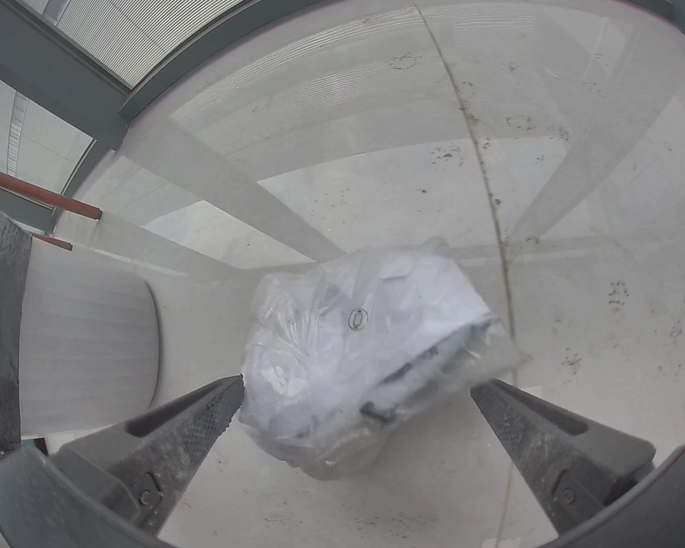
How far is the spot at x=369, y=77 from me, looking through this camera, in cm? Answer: roughly 18.1 centimetres
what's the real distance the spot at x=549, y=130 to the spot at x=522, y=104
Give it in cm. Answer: roughly 3.1 centimetres
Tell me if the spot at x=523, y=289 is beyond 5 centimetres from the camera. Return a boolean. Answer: true
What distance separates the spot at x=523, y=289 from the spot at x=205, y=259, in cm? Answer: roughly 24.6 centimetres
